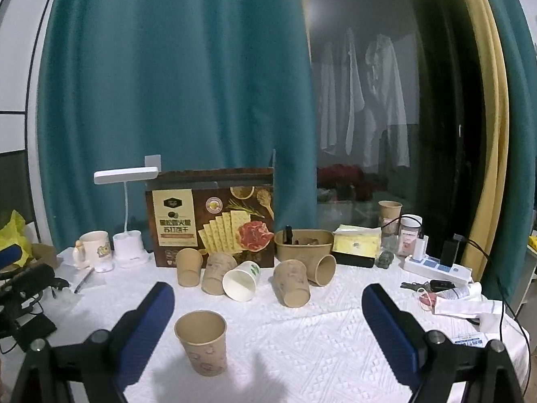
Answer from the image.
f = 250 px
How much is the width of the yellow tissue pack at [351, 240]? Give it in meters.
It measures about 0.072 meters.
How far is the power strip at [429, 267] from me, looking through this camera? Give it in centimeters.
Its depth is about 51.3 centimeters.
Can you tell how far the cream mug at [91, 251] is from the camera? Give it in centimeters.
I'd estimate 58.0 centimeters.
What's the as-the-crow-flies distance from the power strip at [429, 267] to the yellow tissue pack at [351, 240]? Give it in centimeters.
Just about 22.4 centimeters.
